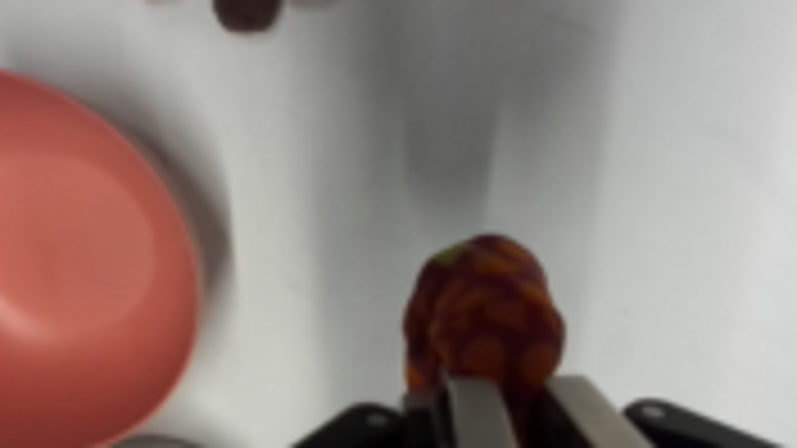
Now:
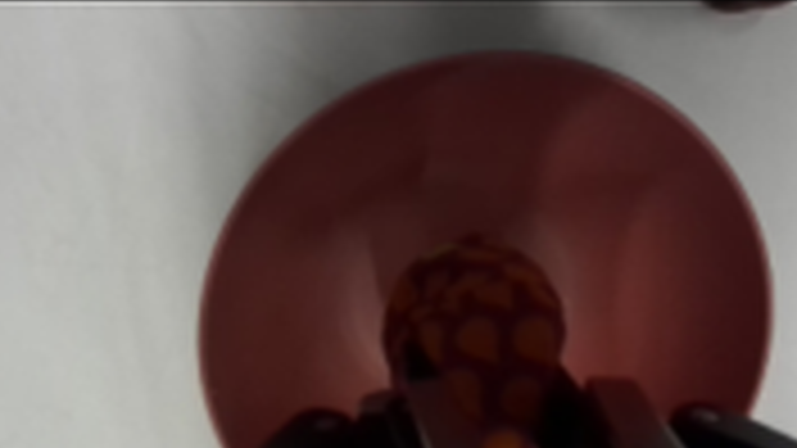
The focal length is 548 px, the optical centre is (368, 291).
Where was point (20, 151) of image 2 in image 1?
out of view
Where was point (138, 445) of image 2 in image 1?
out of view
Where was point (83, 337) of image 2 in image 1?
out of view
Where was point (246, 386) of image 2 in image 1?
out of view
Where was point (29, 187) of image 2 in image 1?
out of view
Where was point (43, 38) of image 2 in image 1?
out of view
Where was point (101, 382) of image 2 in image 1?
out of view
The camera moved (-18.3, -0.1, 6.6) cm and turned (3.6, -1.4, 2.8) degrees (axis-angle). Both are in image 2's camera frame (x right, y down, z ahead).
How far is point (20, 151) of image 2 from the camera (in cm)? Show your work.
In image 1: out of view, so can't triangulate
Depth by eye ≈ 20.7 cm
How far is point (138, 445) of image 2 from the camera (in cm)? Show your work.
In image 1: out of view, so can't triangulate
Depth by eye ≈ 23.8 cm
